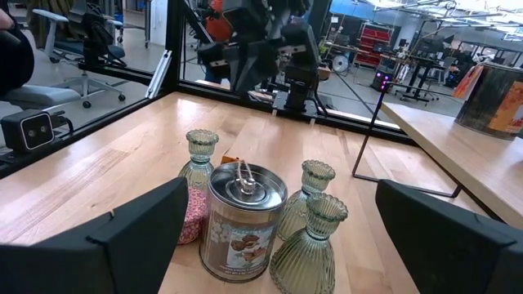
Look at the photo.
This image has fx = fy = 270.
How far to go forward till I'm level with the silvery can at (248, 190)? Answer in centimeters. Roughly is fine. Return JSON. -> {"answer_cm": 11}
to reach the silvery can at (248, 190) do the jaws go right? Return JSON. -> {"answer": false}
